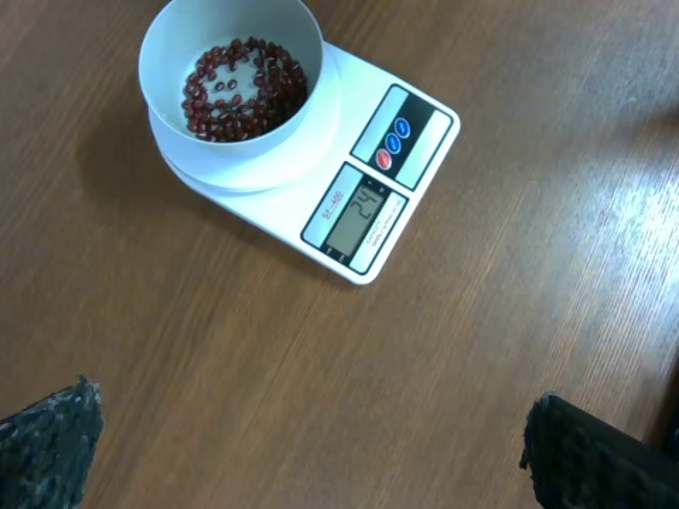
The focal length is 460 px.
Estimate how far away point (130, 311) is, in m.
0.35
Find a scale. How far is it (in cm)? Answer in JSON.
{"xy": [327, 191], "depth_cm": 33.8}
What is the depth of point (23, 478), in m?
0.07
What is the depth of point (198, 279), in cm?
35.3
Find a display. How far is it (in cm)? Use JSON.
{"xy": [345, 235], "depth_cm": 33.4}
